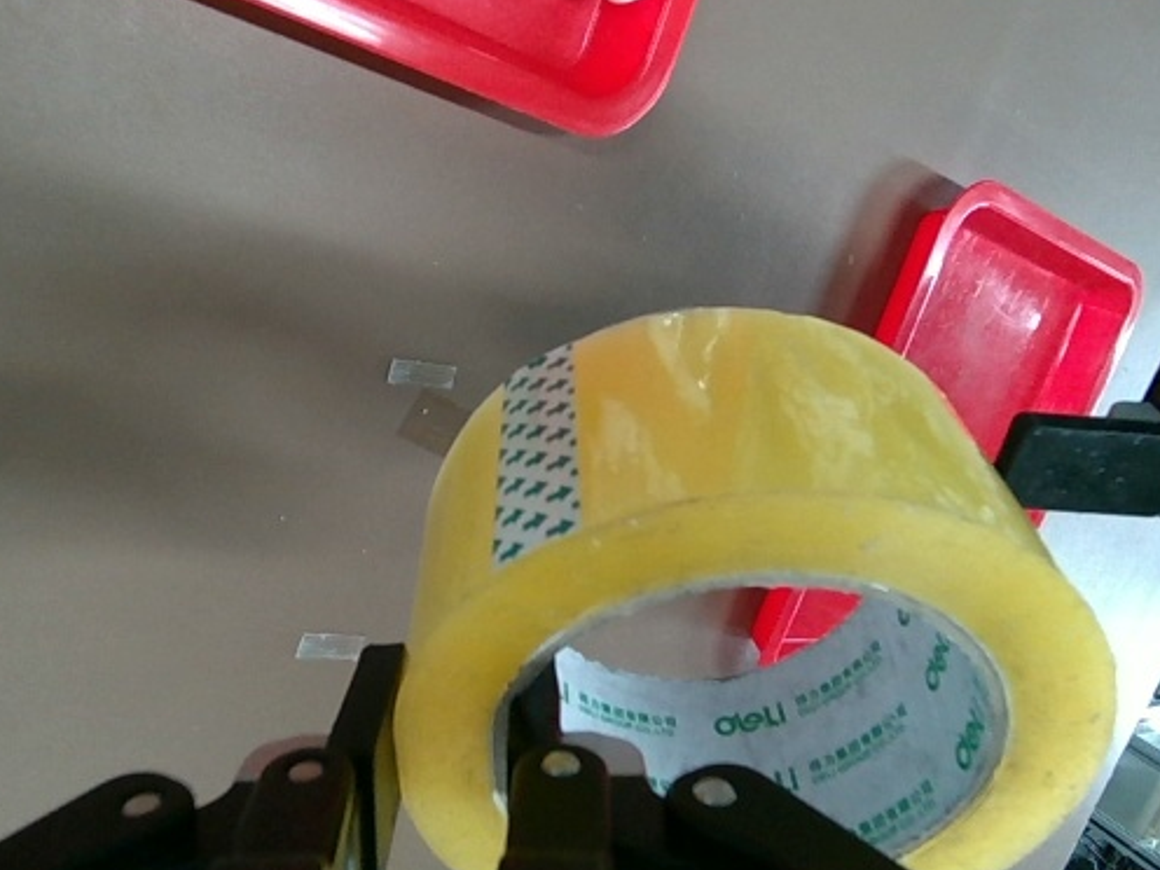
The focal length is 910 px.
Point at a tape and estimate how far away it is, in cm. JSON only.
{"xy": [698, 450], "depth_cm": 12.4}
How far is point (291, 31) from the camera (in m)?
0.310
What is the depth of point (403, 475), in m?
0.395
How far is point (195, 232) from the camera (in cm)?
31.6
